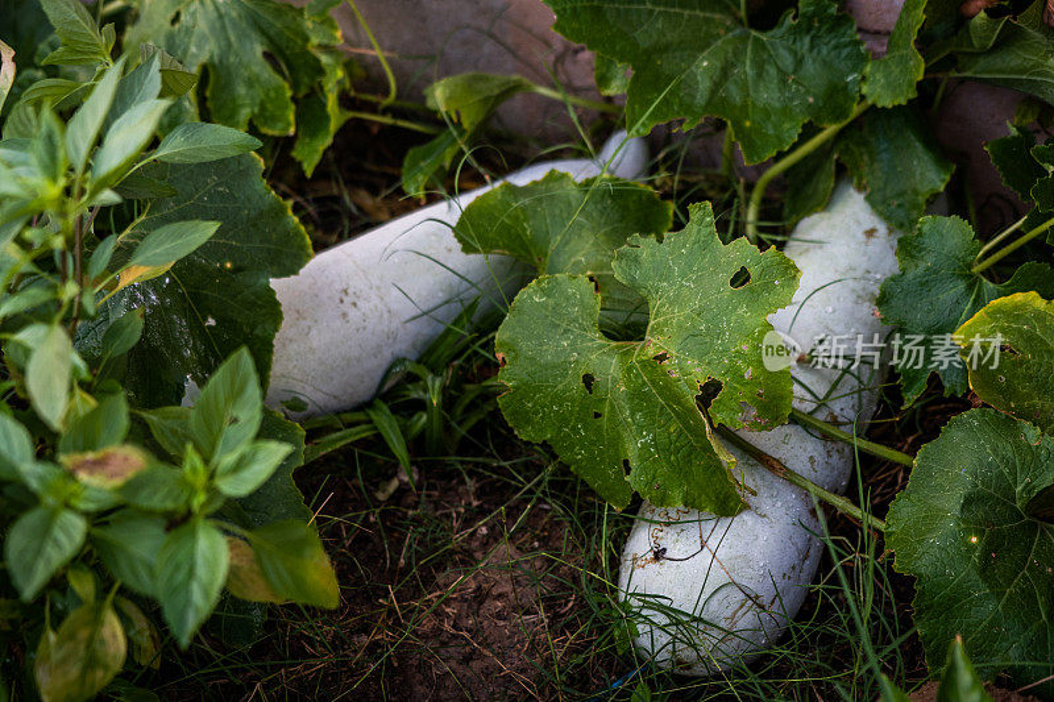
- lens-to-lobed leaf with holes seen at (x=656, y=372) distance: 1.19 meters
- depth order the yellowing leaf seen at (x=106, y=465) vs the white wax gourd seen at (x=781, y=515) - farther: the white wax gourd
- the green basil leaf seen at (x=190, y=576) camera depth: 0.84 meters
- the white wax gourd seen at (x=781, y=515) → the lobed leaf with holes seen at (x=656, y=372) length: 0.20 meters
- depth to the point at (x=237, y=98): 1.47 meters
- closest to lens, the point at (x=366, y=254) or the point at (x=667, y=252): the point at (x=667, y=252)
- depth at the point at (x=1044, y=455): 1.13 meters
